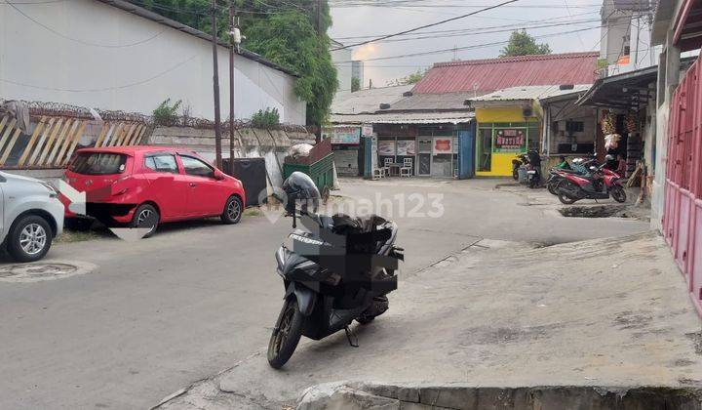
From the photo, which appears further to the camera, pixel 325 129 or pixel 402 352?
pixel 325 129

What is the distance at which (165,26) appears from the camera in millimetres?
16031

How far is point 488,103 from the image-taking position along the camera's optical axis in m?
27.3

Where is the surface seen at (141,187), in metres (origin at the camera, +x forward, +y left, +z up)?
(10.82, 3.71, 0.30)

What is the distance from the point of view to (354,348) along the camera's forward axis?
536cm

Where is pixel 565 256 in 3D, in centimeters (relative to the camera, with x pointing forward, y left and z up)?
(907, -320, -76)

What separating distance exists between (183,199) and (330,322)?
7.49 metres

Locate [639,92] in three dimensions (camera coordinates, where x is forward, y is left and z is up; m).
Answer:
(16.16, -7.64, 2.99)

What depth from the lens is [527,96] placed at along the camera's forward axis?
1048 inches

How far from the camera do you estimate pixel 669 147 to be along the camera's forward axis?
8547 millimetres

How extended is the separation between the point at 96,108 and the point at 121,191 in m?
4.20

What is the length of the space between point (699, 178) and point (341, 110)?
31967 mm

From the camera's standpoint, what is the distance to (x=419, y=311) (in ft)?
21.3

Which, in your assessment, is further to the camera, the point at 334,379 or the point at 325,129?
the point at 325,129

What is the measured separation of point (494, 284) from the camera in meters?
7.62

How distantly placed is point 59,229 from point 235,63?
11.1 metres

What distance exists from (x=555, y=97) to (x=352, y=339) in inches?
763

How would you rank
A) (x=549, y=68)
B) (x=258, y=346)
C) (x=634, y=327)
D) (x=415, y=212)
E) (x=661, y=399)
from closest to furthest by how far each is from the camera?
(x=661, y=399)
(x=634, y=327)
(x=258, y=346)
(x=415, y=212)
(x=549, y=68)

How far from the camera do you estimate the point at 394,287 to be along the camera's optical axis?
5762 millimetres

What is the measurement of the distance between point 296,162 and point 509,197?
23.3 feet

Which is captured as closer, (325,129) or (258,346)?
(258,346)

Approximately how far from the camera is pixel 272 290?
741 centimetres

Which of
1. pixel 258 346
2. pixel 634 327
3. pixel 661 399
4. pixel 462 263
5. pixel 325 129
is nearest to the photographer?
pixel 661 399
